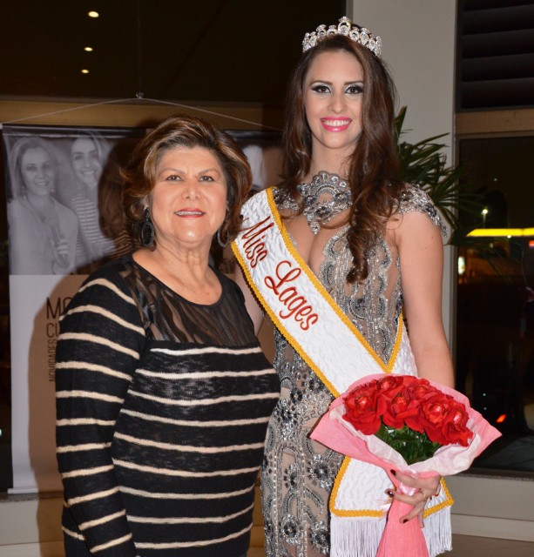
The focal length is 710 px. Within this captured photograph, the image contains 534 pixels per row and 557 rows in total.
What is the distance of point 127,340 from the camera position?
126 cm

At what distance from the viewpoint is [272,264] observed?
187cm

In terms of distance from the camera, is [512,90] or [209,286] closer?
[209,286]

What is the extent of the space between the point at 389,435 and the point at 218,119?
260 cm

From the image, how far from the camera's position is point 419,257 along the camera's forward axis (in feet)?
5.47

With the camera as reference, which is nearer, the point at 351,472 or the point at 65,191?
the point at 351,472

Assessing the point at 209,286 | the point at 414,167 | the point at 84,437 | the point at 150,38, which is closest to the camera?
the point at 84,437

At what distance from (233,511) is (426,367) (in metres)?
0.59

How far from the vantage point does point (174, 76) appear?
11.9 ft

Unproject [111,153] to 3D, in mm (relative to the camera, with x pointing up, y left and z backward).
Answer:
(593, 736, -3391)

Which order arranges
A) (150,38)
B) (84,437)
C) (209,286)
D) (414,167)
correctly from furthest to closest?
(150,38)
(414,167)
(209,286)
(84,437)

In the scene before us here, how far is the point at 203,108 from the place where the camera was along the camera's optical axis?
3670 mm

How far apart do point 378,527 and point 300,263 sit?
657mm

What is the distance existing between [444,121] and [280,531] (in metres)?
2.59

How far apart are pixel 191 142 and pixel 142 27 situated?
7.74 feet

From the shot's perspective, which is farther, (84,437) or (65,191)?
(65,191)

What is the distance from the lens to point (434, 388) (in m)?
1.36

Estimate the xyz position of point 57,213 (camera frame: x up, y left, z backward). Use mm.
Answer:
(302, 977, -3326)

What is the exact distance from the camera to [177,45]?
11.9 feet

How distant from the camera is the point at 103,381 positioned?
1.23m

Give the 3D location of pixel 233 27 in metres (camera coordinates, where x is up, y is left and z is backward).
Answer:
(1.29, 0.17, -3.68)

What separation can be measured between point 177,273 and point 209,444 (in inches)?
13.9

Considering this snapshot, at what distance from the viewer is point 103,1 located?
3.52m
